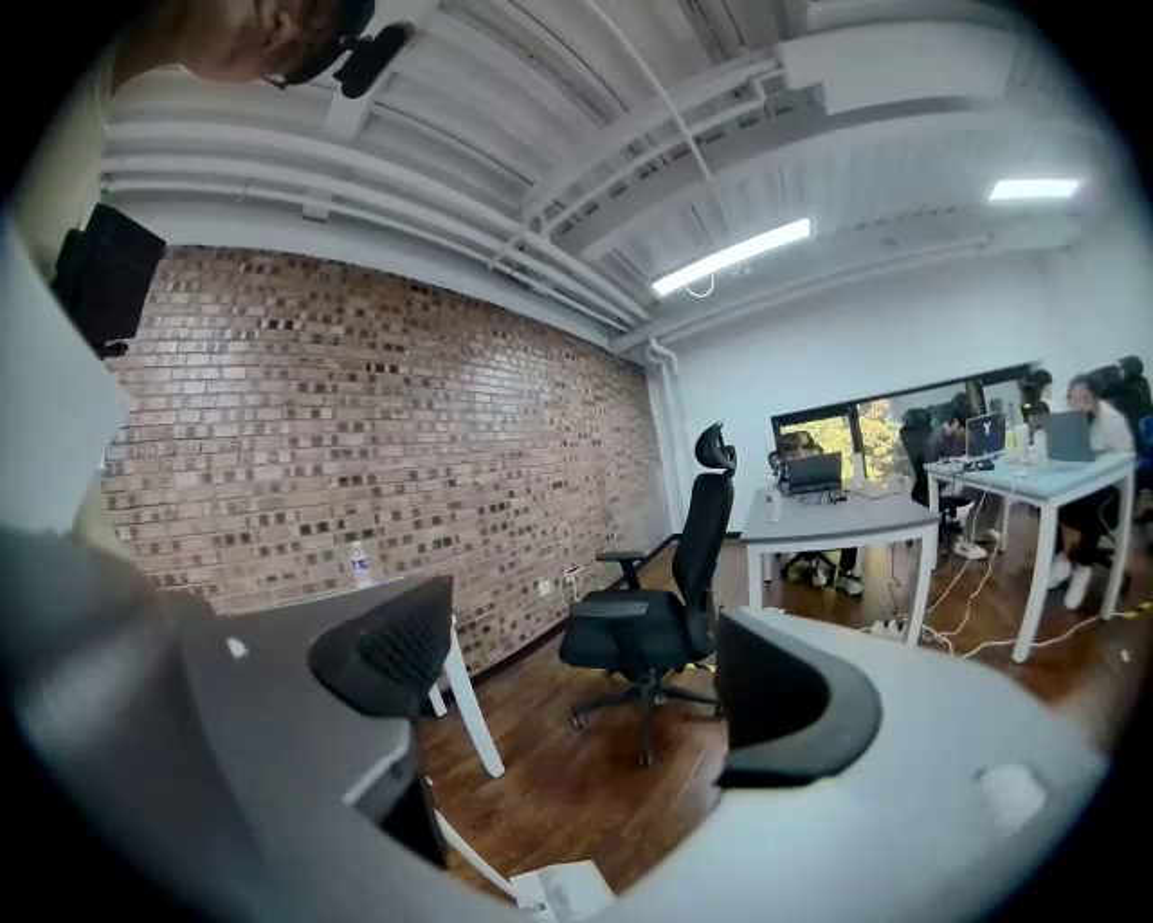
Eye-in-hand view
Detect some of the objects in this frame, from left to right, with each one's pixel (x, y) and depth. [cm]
- clear plastic bottle: [359, 561], 81.6 cm
- black office chair: [636, 633], 76.9 cm
- white fluorescent light: [669, 283], 175.5 cm
- clear plastic bottle: [773, 496], 108.5 cm
- laptop: [815, 473], 136.8 cm

